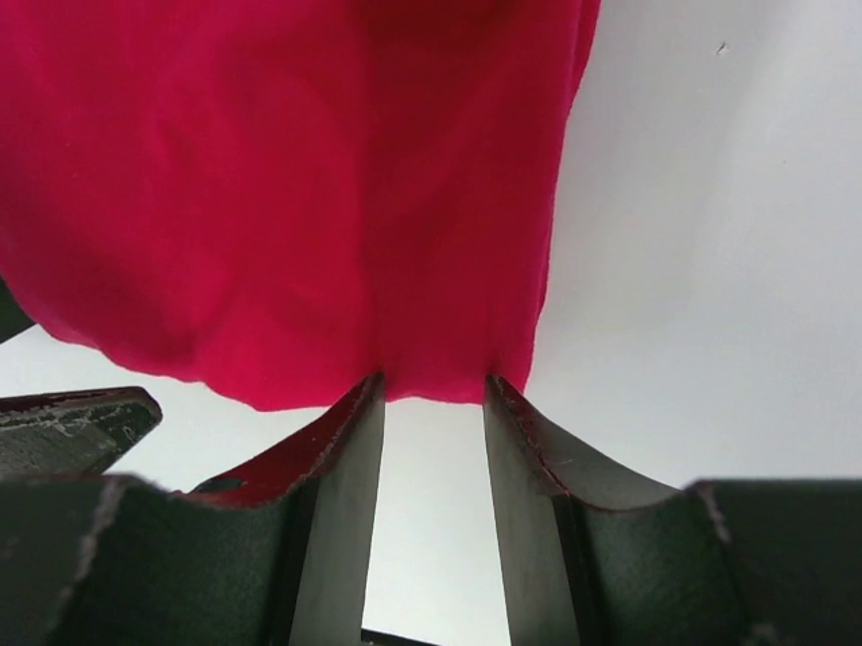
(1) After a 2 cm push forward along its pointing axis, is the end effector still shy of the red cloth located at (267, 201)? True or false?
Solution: True.
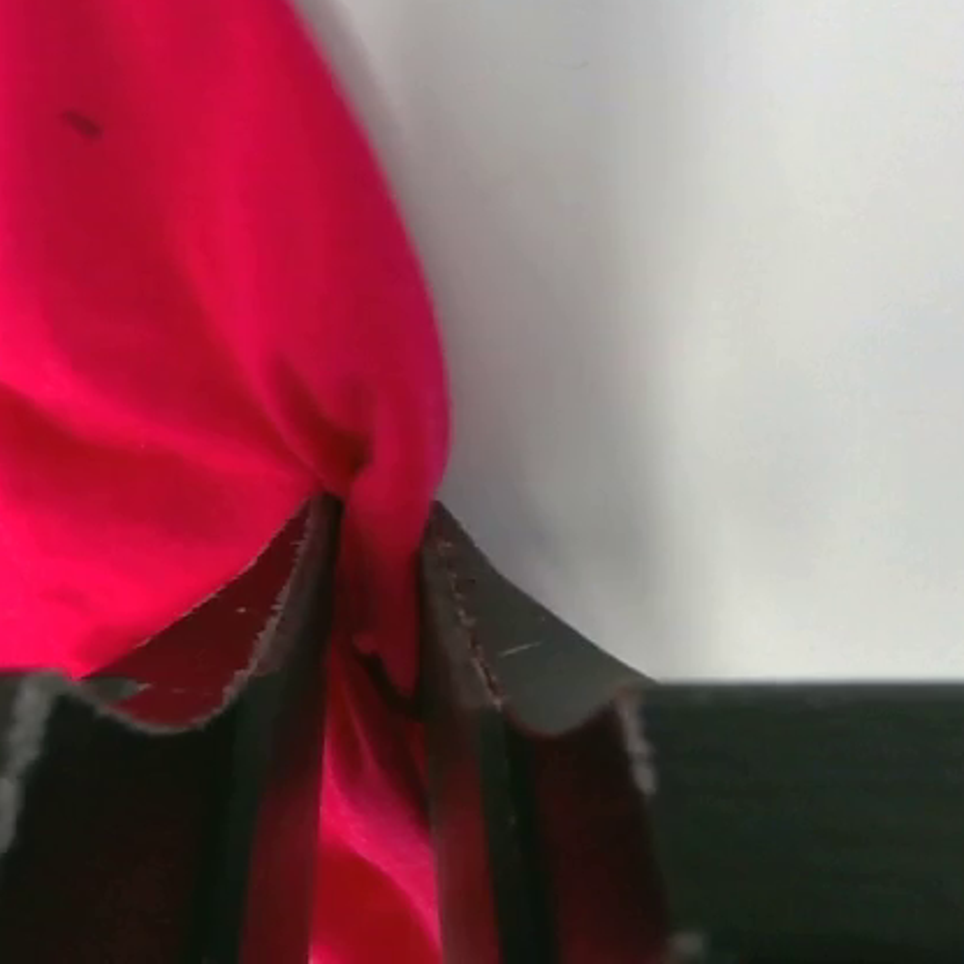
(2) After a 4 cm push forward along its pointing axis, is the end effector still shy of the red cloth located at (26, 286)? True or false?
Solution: False.
